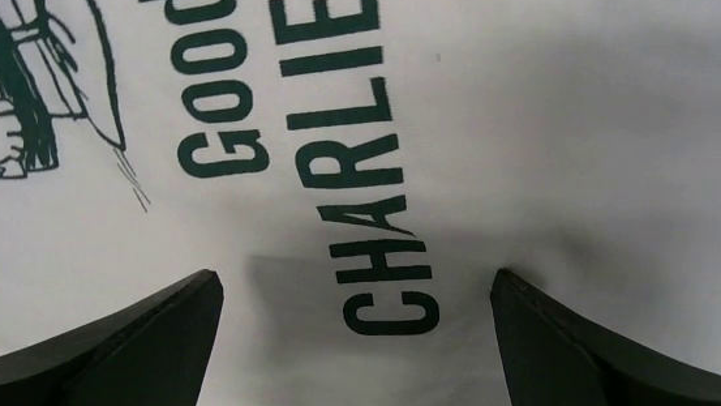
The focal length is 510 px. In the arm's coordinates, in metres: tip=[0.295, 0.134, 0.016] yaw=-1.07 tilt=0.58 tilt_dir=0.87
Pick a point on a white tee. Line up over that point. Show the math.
White tee: at (280, 99)
Spot straight below the gripper: (360, 279)
Offset right in the picture ≈ -0.022 m
Offset up in the picture ≈ 0.052 m
Picture right, in the arm's axes = (cos(yaw), sin(yaw)) = (cos(-1.07), sin(-1.07)) = (0.480, -0.877)
Picture up, in the arm's axes = (-sin(yaw), cos(yaw)) = (0.877, 0.480)
Move = offset right × picture right + offset up × picture up = -0.022 × (0.480, -0.877) + 0.052 × (0.877, 0.480) = (0.035, 0.044) m
New position = tip + move = (0.295, 0.134) + (0.035, 0.044) = (0.330, 0.178) m
Length of the move = √(0.035² + 0.044²) = 0.056 m
Lined up already (within 0.02 m)? 0.056 ≥ 0.02, so no
